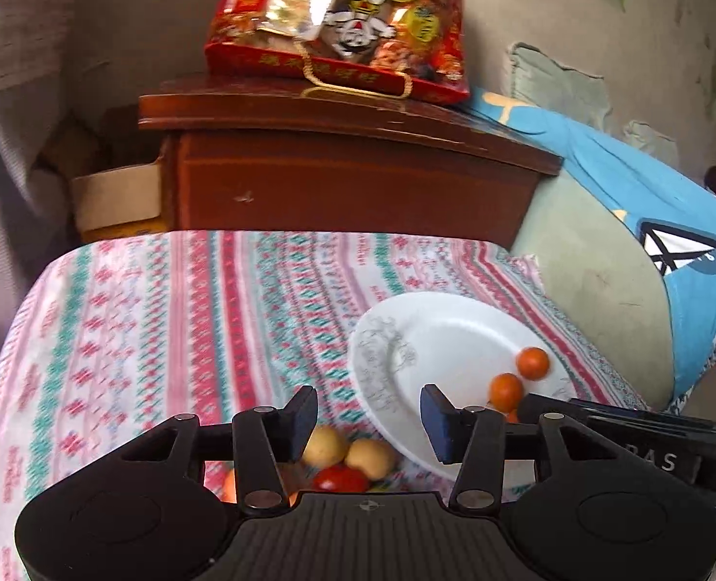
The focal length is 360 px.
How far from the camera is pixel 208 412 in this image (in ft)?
0.69

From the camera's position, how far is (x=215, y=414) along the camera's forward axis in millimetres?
212

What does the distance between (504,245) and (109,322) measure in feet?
1.63

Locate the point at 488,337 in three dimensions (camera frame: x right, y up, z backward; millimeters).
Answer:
(125, -45, -331)

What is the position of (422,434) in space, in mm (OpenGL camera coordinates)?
(42, -95, -224)

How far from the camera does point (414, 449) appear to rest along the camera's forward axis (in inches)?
8.17

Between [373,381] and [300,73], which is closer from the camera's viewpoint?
[373,381]

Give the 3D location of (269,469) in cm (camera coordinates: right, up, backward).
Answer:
(-2.0, -3.9, -7.1)

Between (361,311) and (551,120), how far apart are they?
0.40 m

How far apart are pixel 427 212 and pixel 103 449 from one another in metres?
0.39

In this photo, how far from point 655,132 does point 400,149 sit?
1.09 m

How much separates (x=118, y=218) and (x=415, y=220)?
0.37m

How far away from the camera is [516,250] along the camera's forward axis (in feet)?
1.67

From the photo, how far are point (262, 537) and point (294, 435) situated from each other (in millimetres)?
55

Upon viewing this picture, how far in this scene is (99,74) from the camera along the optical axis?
449 millimetres

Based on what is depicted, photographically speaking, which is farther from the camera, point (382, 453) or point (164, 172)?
point (164, 172)

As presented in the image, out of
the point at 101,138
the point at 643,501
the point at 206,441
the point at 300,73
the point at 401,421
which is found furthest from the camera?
the point at 101,138

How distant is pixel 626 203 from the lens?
0.33 m

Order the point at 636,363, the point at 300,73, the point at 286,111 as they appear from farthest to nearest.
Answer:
the point at 300,73 > the point at 636,363 > the point at 286,111

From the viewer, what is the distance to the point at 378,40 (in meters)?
0.42

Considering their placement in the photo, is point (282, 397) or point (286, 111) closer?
point (282, 397)

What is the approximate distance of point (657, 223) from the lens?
0.30m

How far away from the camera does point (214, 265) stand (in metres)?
0.32
